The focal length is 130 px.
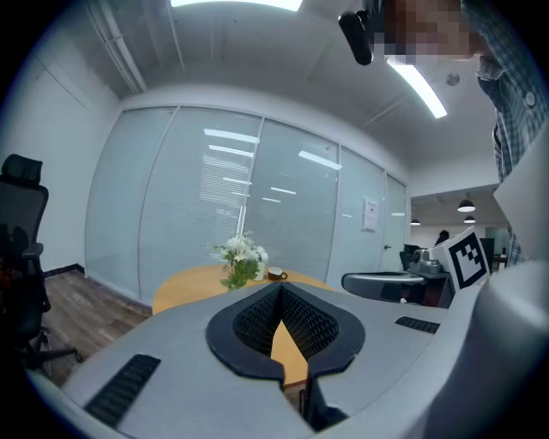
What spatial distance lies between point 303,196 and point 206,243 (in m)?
1.100

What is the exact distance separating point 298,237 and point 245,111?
5.170 feet

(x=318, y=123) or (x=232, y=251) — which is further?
(x=318, y=123)

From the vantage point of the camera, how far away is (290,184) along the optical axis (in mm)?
1362

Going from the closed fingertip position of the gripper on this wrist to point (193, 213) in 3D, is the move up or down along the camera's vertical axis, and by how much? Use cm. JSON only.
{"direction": "up", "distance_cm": 10.8}

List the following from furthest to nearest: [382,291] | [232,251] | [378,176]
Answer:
[378,176], [232,251], [382,291]

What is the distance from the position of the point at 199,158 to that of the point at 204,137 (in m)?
0.251

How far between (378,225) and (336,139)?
1458 millimetres

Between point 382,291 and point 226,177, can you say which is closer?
point 382,291

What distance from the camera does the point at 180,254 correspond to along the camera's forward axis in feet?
3.453

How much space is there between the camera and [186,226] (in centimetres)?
108.0

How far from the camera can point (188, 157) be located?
1094 mm

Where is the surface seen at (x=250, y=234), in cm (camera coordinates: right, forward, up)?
(-26.8, 123.5, -15.3)

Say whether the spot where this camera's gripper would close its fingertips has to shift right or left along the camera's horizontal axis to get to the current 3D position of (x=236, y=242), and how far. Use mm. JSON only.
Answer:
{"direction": "left", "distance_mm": 142}

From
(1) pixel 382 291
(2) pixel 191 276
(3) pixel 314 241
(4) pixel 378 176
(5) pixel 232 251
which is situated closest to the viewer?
(1) pixel 382 291

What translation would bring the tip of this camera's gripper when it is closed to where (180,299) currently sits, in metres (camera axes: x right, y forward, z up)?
(-0.405, 0.296, -0.279)

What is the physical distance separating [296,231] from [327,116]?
1.748m

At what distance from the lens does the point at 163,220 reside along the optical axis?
101.7 centimetres

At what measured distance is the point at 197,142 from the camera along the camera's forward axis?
112.1cm

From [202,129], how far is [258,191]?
3.160 ft

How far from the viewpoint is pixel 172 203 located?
104.9 cm

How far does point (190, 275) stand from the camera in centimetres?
64.0

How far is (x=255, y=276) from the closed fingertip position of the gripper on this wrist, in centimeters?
35.7

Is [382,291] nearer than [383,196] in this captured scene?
Yes

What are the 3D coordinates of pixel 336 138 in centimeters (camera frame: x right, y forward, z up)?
(83.7, 157.6, 114.3)

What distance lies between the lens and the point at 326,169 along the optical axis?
4.908ft

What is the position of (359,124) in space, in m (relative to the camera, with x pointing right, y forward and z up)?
(1.424, 1.732, 1.635)
